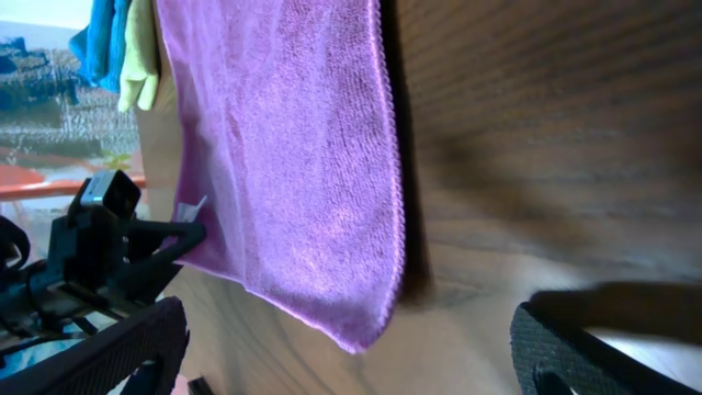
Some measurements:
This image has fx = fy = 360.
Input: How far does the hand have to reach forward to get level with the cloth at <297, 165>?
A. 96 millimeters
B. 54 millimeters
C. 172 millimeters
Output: A.
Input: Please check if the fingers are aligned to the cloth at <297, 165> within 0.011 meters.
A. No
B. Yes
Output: A.
